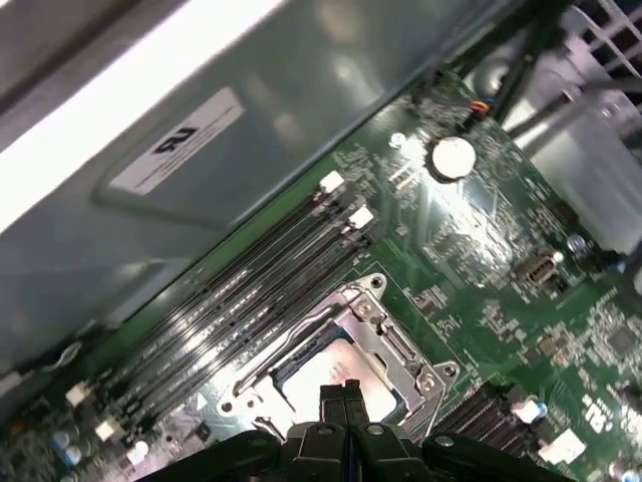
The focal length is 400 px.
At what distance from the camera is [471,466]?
91 mm

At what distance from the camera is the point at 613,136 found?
208mm

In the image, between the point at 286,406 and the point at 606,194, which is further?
the point at 606,194

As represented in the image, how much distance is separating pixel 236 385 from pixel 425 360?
0.091 metres

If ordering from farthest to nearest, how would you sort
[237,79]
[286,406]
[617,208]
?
[617,208] → [286,406] → [237,79]

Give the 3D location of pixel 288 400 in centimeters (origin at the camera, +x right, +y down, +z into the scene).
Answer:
(-1.4, 7.2, 18.6)

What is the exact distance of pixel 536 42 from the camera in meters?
0.200

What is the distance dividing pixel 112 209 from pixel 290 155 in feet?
0.275

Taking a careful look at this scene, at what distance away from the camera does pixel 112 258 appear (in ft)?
0.371

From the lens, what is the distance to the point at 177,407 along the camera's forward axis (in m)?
0.191

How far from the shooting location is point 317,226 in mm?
189

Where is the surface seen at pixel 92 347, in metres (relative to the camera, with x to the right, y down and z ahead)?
(-0.109, 0.050, 0.190)

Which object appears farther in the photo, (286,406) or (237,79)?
(286,406)

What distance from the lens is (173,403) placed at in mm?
191

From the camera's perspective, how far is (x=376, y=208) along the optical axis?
0.635 ft

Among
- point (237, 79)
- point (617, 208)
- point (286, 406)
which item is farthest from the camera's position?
point (617, 208)

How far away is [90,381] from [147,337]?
0.097 ft

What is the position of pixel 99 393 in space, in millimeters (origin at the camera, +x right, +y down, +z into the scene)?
(-100, 67, 180)

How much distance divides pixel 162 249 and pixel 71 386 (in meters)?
0.105

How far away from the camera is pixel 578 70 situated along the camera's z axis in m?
0.211

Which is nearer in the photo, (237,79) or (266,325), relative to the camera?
(237,79)

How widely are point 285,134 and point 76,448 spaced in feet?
0.576

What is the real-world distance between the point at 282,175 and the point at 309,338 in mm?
77
